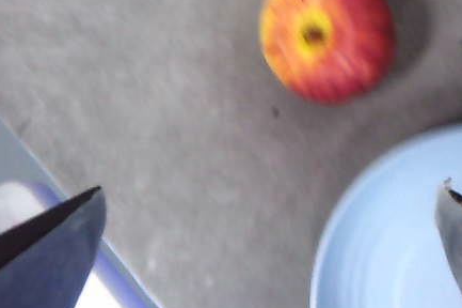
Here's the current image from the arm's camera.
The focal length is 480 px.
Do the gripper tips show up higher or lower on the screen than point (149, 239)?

higher

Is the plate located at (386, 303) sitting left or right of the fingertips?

right

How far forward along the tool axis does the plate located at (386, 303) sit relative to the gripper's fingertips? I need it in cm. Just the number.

10.2

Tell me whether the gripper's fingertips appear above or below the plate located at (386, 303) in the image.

above

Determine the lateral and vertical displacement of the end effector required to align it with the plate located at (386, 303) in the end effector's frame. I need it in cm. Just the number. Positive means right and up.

[6.3, -13.3]

